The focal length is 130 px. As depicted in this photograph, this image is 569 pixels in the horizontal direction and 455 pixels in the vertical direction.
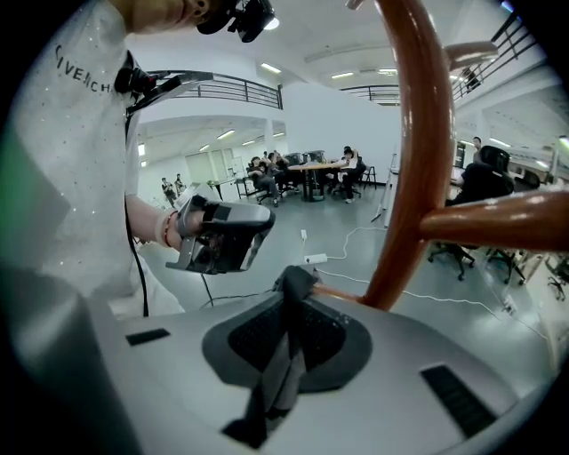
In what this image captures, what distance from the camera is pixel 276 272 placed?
1.341 m

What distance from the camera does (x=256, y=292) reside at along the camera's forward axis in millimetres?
1146

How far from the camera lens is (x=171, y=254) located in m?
1.957
